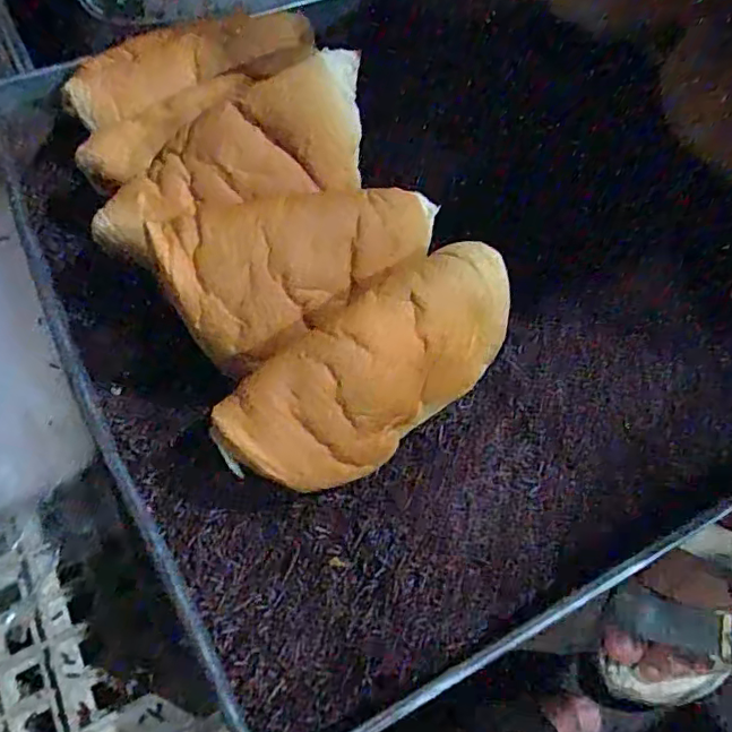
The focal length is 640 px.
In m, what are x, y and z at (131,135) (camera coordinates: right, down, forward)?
(-0.129, -0.128, 0.354)

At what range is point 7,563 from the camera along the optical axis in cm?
33.4

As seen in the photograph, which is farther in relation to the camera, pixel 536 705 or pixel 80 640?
pixel 536 705

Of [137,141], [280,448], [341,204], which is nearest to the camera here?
[280,448]

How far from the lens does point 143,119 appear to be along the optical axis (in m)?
0.359

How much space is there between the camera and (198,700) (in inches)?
12.25

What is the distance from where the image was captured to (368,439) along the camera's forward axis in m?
0.293

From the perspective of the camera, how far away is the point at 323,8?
50.1 cm

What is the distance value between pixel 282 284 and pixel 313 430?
0.069m

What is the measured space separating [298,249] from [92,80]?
0.189 meters

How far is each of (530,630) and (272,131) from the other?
25.7cm

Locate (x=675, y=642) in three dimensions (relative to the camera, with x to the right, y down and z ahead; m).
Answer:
(0.241, 0.215, 0.494)

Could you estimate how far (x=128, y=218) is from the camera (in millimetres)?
314

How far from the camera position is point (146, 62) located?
0.383 meters

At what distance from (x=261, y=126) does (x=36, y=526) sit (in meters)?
0.241

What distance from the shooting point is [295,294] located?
295 millimetres

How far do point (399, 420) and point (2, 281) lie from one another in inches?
10.95

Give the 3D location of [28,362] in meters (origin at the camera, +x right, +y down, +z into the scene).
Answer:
(-0.197, -0.002, 0.374)

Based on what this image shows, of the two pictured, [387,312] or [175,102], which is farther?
[175,102]

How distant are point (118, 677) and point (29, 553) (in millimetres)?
81

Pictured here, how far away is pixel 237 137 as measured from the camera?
0.311 metres

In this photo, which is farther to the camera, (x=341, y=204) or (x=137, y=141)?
(x=137, y=141)

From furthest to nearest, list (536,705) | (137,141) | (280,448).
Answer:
(536,705) > (137,141) > (280,448)
